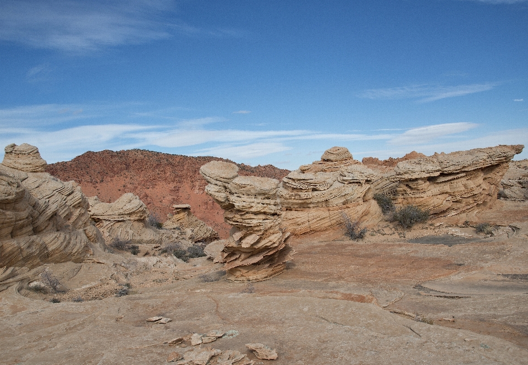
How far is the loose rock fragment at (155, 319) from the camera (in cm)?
616.2
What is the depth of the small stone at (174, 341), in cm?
496.1
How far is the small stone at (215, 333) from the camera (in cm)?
515.2
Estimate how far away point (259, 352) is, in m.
4.41
